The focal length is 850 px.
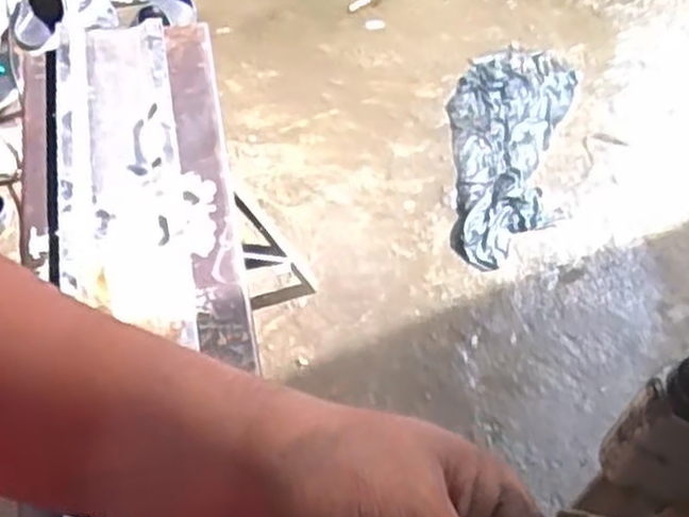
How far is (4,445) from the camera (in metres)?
0.311

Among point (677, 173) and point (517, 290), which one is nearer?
point (517, 290)

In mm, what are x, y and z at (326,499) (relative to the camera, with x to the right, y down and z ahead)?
(-5, 69, 245)

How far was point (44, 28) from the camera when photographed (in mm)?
1754

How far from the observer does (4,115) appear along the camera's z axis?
1665mm

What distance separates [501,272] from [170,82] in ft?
2.484

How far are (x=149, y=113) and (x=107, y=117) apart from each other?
5.6 centimetres

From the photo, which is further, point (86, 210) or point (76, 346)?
point (86, 210)

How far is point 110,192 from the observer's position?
1092 mm

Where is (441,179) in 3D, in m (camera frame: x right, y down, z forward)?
(0.202, -0.164, 1.751)

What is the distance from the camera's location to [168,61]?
120.6cm

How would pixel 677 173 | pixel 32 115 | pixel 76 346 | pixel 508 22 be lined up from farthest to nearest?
pixel 508 22
pixel 677 173
pixel 32 115
pixel 76 346

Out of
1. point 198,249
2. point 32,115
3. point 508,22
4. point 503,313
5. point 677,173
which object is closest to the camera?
point 198,249

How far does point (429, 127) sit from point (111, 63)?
0.830 metres

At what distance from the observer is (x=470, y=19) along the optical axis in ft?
6.666

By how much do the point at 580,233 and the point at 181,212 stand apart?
0.914 meters

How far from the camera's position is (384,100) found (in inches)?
74.55

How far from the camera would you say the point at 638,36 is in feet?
6.847

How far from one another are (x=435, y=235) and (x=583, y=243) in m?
0.296

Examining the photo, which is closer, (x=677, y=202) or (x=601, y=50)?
(x=677, y=202)

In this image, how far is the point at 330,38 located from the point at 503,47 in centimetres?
41.1

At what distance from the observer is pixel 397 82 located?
6.354 feet

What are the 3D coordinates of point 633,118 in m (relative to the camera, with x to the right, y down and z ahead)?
(0.649, -0.315, 1.895)
